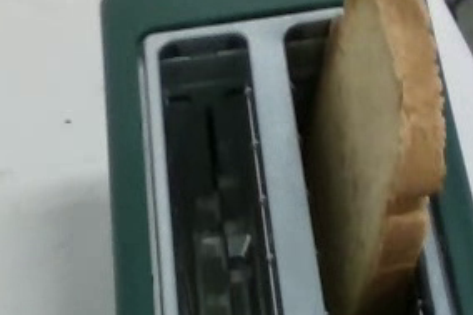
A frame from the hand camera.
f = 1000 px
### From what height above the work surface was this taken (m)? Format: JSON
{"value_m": 0.458}

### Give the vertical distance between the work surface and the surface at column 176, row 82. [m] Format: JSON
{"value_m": 0.136}

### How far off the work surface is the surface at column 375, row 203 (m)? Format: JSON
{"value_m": 0.175}

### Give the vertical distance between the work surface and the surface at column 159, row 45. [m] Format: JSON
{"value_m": 0.154}

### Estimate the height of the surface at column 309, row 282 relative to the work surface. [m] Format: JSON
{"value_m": 0.162}

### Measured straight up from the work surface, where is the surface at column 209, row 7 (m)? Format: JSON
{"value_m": 0.154}

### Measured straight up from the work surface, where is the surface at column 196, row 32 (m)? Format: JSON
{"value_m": 0.154}

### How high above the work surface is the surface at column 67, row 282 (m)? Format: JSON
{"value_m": 0.000}

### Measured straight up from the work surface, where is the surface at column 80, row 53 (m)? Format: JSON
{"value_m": 0.000}

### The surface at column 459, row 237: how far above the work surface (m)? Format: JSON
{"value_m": 0.159}

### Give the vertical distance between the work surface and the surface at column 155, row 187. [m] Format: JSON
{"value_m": 0.158}

